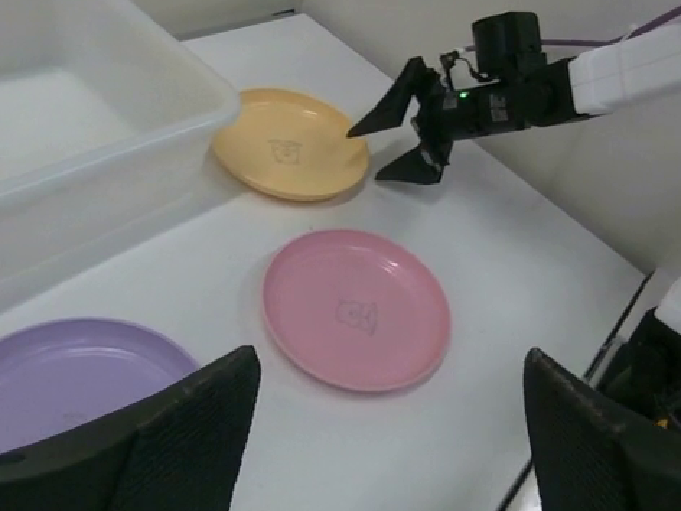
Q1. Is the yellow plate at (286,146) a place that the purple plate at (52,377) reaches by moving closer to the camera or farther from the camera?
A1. Farther

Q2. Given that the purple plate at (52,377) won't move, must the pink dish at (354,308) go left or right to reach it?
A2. Left

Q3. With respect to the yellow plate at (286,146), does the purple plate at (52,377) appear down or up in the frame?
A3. Down

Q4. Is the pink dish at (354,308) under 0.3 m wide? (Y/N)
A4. Y

